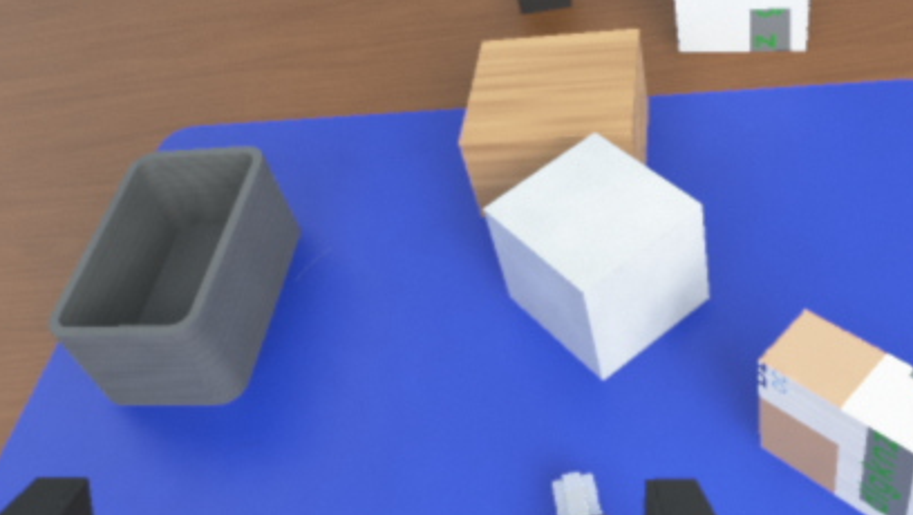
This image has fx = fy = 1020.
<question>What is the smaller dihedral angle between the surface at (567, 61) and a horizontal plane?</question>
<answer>around 0 deg</answer>
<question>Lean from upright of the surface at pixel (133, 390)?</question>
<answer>around 0 deg</answer>
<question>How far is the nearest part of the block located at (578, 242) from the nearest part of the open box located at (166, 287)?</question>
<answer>around 0.088 m</answer>
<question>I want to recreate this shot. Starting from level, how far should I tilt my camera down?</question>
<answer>around 46 deg</answer>
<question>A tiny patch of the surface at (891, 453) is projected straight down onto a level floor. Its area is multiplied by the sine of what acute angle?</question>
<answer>around 1 deg</answer>
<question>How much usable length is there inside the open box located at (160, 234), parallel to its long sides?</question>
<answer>around 0.079 m</answer>
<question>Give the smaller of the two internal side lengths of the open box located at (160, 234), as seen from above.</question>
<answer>around 0.047 m</answer>
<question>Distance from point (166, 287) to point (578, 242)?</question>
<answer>around 0.171 m</answer>
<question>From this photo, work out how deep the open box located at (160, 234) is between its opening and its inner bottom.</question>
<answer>around 0.036 m</answer>
